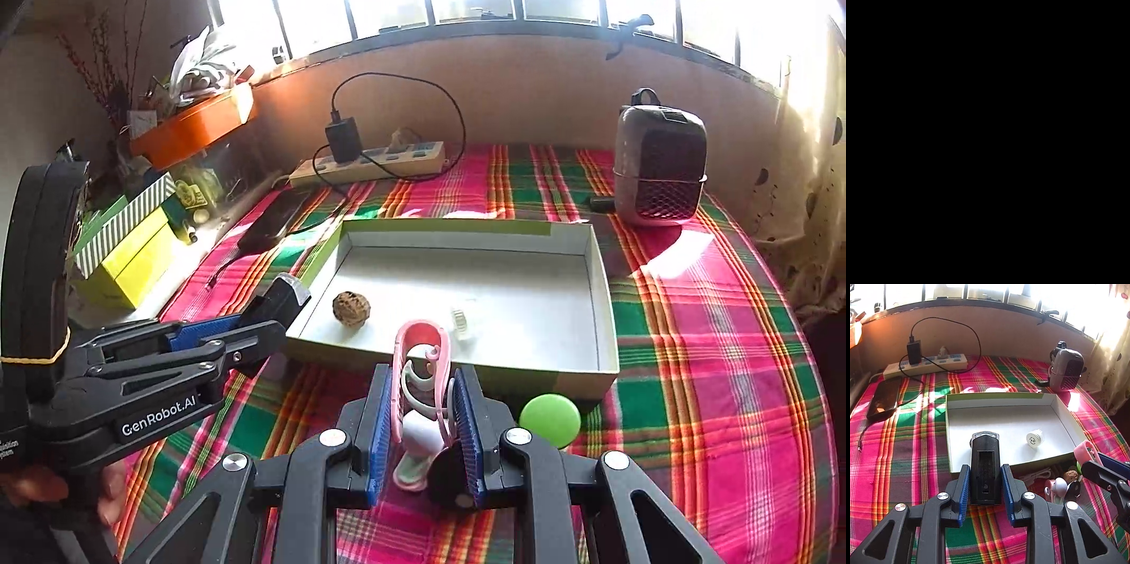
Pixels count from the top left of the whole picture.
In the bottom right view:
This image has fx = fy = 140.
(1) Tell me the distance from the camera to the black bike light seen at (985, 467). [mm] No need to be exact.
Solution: Somewhere near 109 millimetres.
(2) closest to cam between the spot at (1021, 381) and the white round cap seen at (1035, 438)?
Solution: The white round cap seen at (1035, 438) is the nearer one.
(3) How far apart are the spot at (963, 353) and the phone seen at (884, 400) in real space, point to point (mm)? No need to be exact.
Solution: approx 331 millimetres
